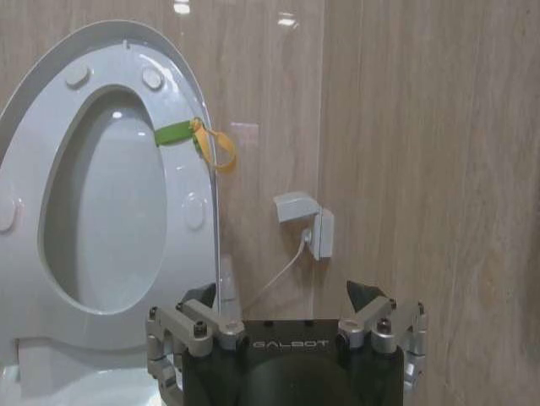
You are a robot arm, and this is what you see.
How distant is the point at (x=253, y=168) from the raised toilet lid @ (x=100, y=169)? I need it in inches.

18.2

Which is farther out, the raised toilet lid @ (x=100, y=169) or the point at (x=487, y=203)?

raised toilet lid @ (x=100, y=169)

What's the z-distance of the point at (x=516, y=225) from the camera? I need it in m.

0.275

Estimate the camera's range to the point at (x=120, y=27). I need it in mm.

561

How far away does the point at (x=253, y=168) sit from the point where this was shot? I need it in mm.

902

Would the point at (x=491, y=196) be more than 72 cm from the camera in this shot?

no

